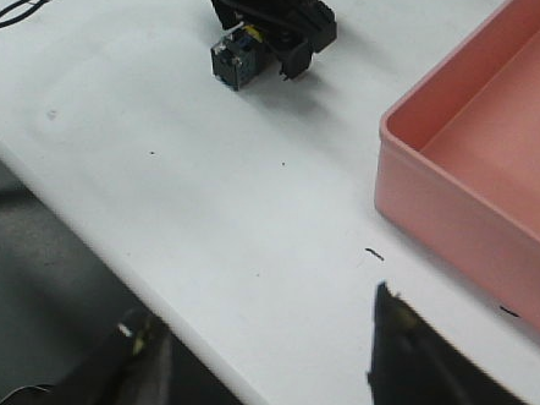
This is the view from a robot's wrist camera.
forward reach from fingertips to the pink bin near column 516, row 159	35 centimetres
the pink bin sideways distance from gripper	Right by 20 centimetres
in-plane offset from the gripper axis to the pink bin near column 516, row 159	Right by 20 centimetres, down by 8 centimetres
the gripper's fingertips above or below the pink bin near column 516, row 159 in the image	Below
